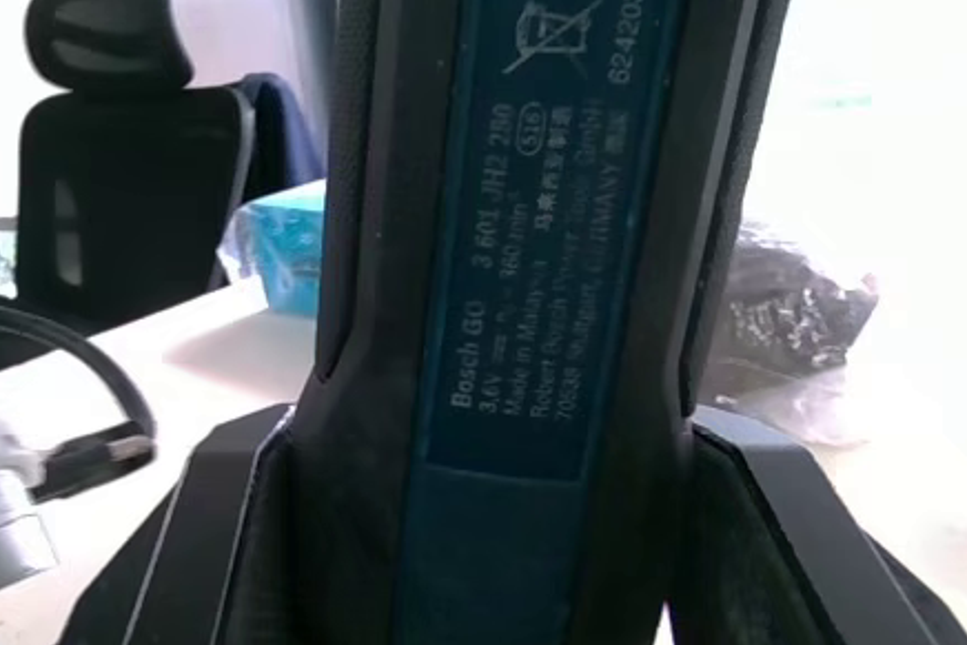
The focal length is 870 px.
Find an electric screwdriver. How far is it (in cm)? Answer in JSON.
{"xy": [560, 32], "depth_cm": 6.0}
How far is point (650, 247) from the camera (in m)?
0.064
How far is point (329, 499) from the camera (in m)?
0.076
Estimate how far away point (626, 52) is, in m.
0.060
